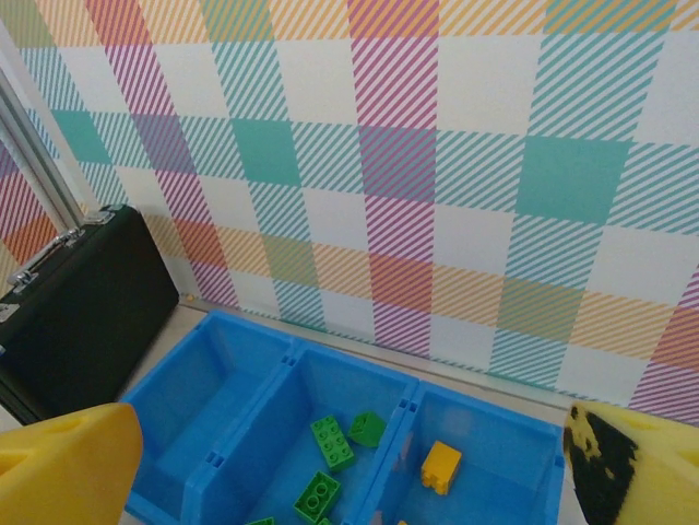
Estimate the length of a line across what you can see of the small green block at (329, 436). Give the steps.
True size ≈ 6.6 cm
Endpoints: (321, 418), (344, 467)
Apparent size = √((344 - 321)² + (467 - 418)²) = 54 px
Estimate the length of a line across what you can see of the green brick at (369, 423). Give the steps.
True size ≈ 4.2 cm
Endpoints: (361, 444), (374, 412)
Apparent size = √((374 - 361)² + (444 - 412)²) = 35 px
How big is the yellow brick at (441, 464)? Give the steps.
True size ≈ 4.8 cm
Endpoints: (431, 486), (450, 447)
Apparent size = √((450 - 431)² + (486 - 447)²) = 43 px
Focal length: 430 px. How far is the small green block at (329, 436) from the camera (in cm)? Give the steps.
Depth = focal length · true size / apparent size = 430 · 6.6 / 54 = 52.6 cm
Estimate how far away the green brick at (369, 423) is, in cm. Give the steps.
Depth = focal length · true size / apparent size = 430 · 4.2 / 35 = 51.6 cm
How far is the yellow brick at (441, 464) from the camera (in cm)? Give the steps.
Depth = focal length · true size / apparent size = 430 · 4.8 / 43 = 48.0 cm
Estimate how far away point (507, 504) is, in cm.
46.6
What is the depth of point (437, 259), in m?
0.54
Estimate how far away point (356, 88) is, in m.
0.45
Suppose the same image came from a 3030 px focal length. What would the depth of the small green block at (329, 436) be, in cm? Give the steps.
Depth = focal length · true size / apparent size = 3030 · 6.6 / 54 = 370.3 cm
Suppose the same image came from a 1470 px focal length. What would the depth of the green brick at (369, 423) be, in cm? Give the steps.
Depth = focal length · true size / apparent size = 1470 · 4.2 / 35 = 176.4 cm
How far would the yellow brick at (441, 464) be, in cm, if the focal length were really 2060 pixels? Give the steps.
Depth = focal length · true size / apparent size = 2060 · 4.8 / 43 = 230.0 cm
